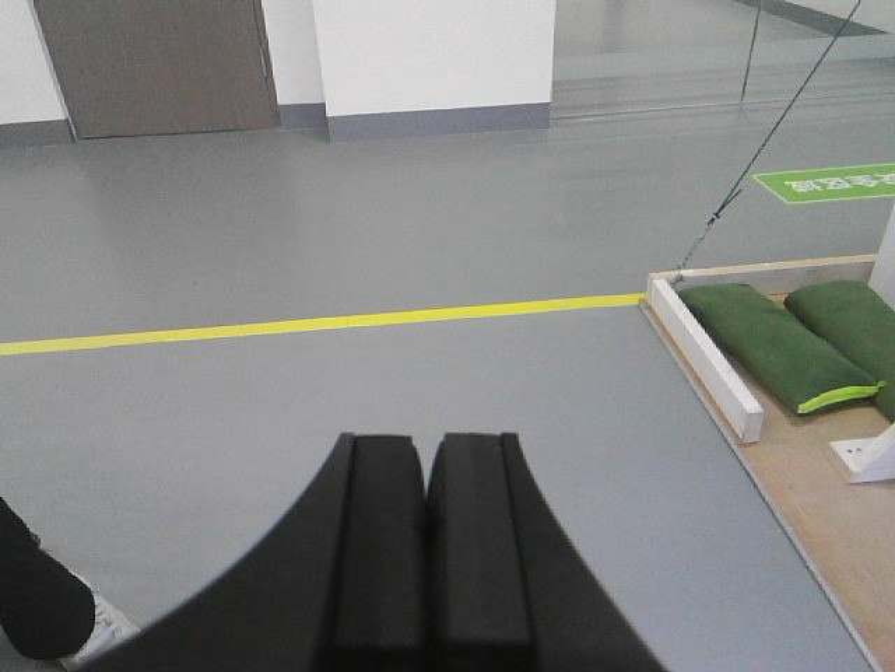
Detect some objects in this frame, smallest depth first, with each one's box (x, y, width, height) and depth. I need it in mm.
green sandbag: [680, 284, 198, 130]; 1376 mm
green sandbag: [785, 280, 110, 140]; 1519 mm
green floor sign: [754, 164, 141, 40]; 2358 mm
brown door: [35, 0, 245, 137]; 3041 mm

